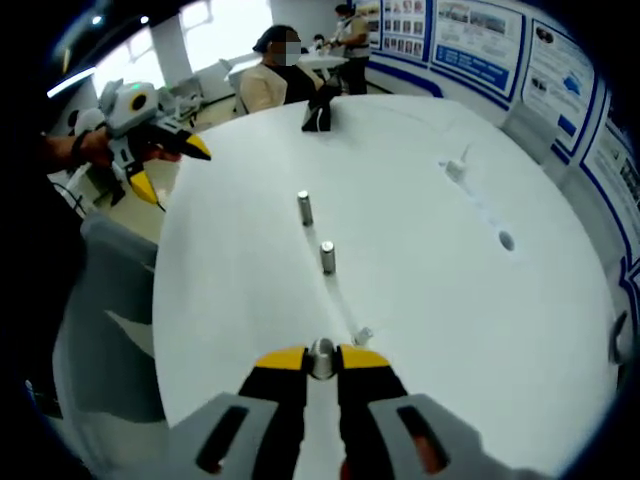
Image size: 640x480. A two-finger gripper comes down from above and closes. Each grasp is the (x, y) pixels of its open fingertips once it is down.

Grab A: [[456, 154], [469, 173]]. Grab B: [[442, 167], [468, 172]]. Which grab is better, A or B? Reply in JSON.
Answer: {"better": "B", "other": "misses"}

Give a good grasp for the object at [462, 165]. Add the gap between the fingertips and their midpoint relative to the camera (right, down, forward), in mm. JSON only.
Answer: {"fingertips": [[439, 168], [472, 174]], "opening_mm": 82, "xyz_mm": [260, -149, 331]}

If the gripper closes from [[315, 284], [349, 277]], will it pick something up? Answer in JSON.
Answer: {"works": false, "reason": "misses"}

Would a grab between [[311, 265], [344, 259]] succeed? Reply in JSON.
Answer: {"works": true}

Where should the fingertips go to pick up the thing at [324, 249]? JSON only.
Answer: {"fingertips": [[306, 264], [349, 258]]}

